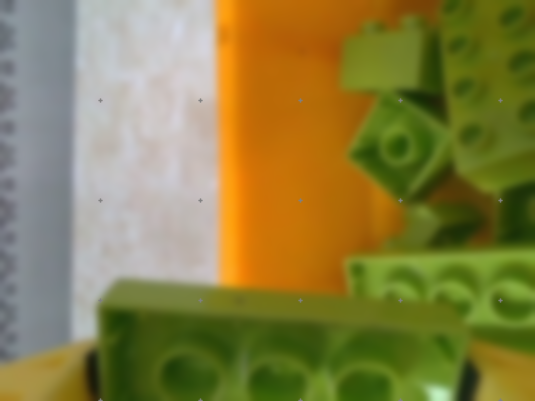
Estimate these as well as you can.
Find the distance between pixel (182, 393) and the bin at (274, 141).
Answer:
about 9.2 centimetres
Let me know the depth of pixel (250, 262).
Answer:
about 15.4 centimetres
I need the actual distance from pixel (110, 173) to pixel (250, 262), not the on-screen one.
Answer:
about 27.2 centimetres
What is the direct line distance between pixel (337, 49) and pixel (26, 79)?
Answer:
about 40.9 centimetres
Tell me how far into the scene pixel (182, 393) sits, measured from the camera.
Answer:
about 8.5 centimetres
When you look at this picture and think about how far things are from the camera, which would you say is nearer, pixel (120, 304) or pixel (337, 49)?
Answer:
pixel (120, 304)
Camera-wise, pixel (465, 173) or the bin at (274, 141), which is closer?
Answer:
pixel (465, 173)
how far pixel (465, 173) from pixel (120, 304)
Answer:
about 9.8 centimetres
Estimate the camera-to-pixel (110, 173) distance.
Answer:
about 38.9 centimetres
